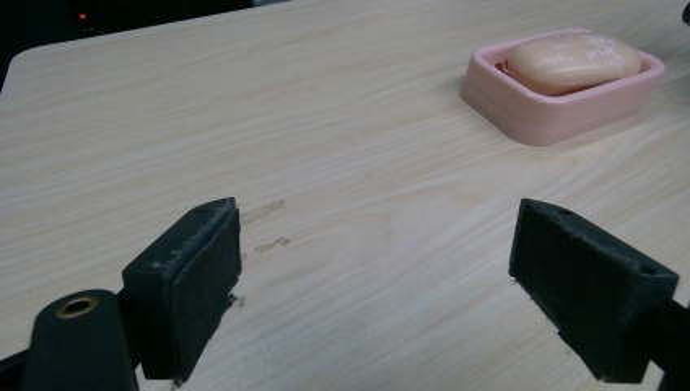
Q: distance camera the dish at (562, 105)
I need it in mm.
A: That's 224 millimetres.
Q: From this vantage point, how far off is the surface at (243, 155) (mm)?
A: Around 240 millimetres.
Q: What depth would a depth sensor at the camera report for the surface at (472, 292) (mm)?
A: Estimated at 171 millimetres.
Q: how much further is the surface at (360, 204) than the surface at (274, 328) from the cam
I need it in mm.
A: Something like 50 millimetres.
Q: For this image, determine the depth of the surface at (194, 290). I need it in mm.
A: The camera is 71 millimetres from the surface at (194, 290).
